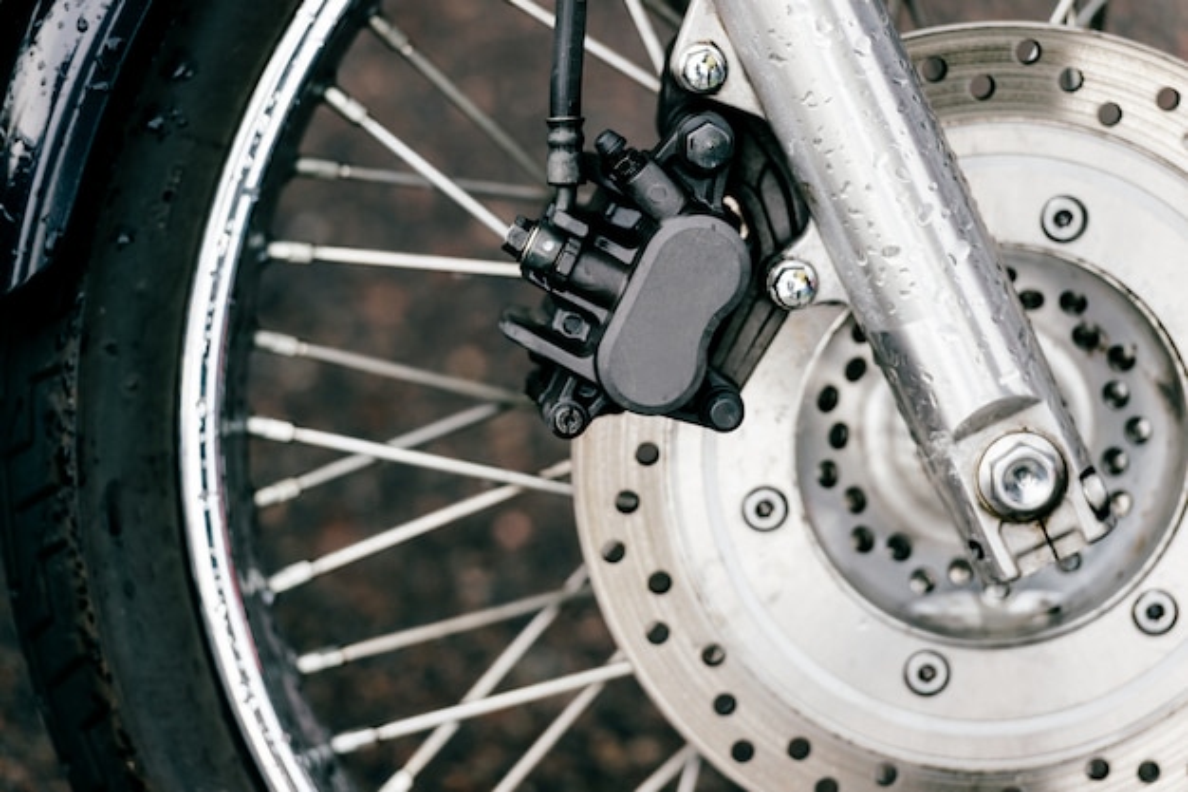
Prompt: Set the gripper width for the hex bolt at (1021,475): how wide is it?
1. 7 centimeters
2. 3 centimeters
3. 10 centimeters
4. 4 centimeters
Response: 2.

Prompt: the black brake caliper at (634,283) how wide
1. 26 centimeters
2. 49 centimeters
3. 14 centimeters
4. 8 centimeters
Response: 4.

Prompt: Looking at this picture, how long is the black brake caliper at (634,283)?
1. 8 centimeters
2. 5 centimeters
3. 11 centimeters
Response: 3.

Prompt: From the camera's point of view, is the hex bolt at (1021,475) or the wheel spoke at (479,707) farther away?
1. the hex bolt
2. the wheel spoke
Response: 2.

